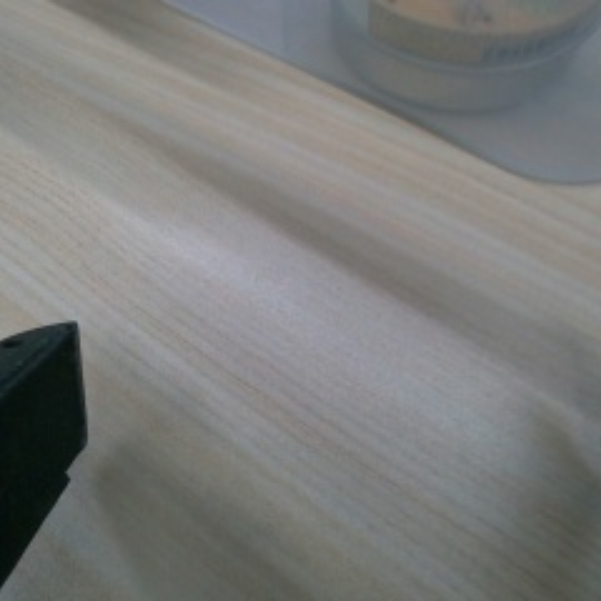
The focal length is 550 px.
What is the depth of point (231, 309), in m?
0.116
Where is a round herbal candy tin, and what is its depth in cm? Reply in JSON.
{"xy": [462, 56], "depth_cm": 15.3}
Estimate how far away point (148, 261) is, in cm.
12.1
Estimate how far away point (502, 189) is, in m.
0.131
